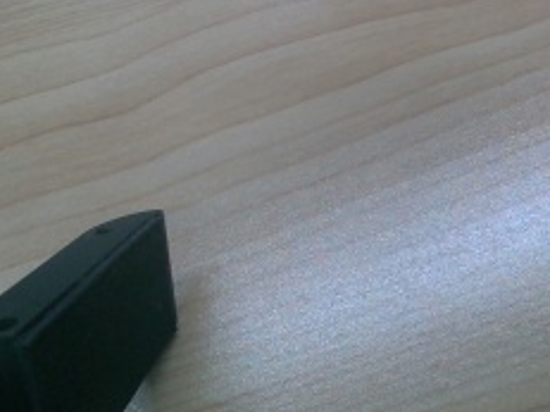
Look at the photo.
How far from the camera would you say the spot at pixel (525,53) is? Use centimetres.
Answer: 12.0 cm
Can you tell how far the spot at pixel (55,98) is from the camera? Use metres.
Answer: 0.134 m
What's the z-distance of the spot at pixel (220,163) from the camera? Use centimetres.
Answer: 11.9 cm
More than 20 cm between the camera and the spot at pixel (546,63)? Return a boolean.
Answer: false
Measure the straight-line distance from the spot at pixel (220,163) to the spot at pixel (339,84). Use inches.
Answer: 1.3 in
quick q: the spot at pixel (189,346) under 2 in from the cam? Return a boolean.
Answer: false
